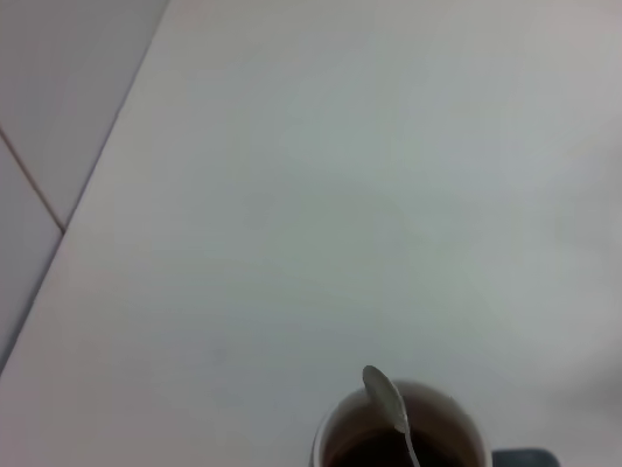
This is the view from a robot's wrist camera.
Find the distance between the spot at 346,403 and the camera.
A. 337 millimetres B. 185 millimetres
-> A.
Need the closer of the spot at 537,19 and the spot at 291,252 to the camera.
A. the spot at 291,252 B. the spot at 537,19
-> A.
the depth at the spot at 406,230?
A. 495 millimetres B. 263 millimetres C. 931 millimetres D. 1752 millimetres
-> A.
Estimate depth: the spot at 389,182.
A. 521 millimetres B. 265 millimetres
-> A.
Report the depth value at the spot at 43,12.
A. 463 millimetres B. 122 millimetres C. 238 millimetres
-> A.
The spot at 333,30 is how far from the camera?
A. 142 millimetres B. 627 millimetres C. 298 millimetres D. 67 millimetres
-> B.
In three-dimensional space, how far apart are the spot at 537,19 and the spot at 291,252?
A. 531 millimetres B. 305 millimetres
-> B.
